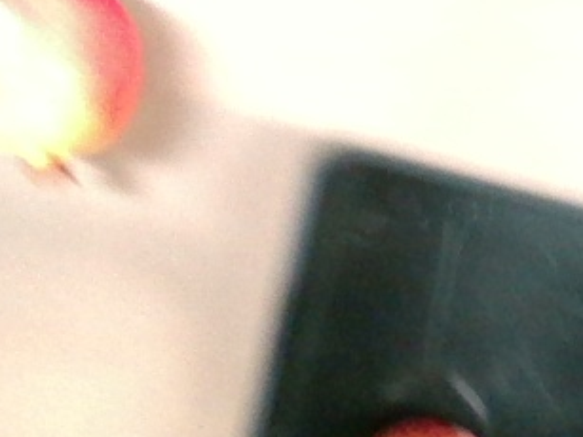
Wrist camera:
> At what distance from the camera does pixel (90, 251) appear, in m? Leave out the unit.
0.363
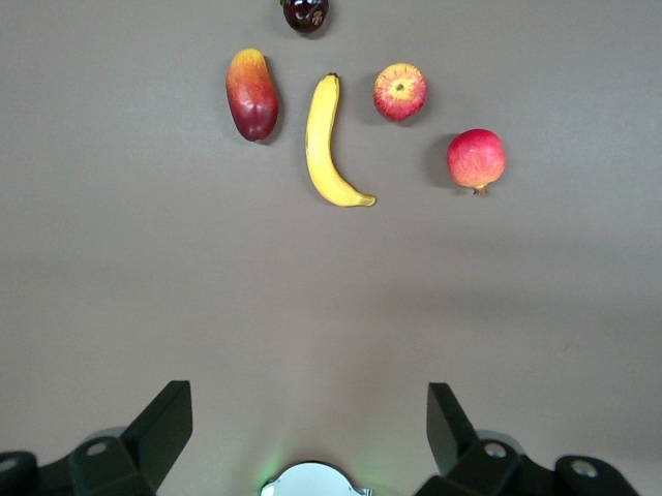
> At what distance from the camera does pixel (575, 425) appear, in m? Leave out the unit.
0.654
